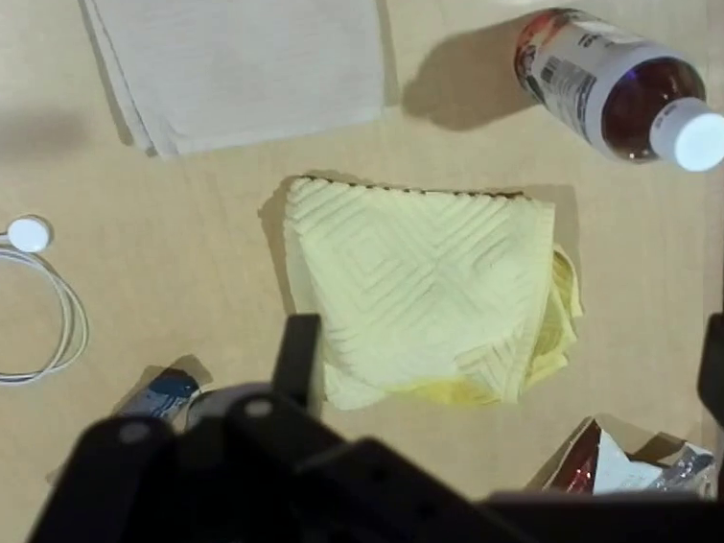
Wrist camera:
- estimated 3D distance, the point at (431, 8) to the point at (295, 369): 41.4 centimetres
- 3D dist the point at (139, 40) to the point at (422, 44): 19.2 centimetres
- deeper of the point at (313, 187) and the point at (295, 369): the point at (313, 187)
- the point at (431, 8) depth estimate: 48.7 centimetres
